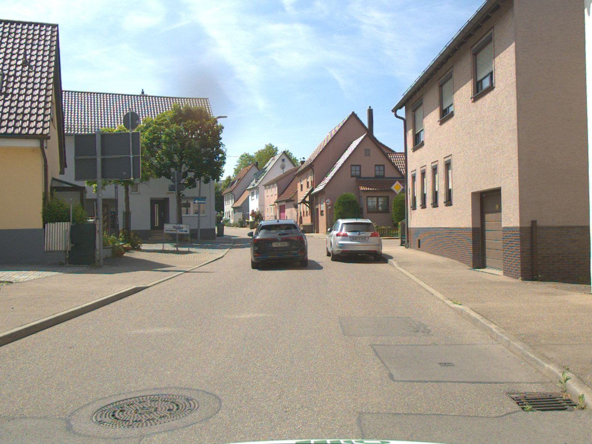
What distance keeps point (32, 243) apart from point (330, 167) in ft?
127

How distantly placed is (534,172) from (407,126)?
1287 cm

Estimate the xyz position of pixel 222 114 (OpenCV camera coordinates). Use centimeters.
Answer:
(-478, -664, 3891)

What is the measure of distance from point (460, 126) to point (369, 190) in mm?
31037

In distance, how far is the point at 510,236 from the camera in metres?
14.7

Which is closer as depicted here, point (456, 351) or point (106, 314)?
point (456, 351)

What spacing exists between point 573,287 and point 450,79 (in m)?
10.0

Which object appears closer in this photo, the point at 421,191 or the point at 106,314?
the point at 106,314

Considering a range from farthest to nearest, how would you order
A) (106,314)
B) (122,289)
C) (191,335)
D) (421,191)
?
(421,191), (122,289), (106,314), (191,335)

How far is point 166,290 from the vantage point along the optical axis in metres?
13.7

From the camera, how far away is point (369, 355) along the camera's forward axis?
675cm

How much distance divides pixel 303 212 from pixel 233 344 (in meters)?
55.9

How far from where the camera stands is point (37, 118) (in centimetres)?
1923

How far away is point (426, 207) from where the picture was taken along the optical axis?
23328 mm

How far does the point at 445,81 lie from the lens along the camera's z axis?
20.4m

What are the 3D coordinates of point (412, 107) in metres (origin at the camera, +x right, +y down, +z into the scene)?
(5.02, -4.68, 25.60)

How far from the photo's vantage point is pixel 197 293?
501 inches

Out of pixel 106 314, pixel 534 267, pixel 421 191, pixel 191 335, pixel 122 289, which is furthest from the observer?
pixel 421 191

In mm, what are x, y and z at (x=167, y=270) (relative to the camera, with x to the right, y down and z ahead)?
(-3973, 1428, 18530)

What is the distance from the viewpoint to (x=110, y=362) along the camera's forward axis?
6694 millimetres

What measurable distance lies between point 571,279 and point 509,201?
2286 millimetres

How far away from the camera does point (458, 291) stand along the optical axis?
11.8m

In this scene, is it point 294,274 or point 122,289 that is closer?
point 122,289
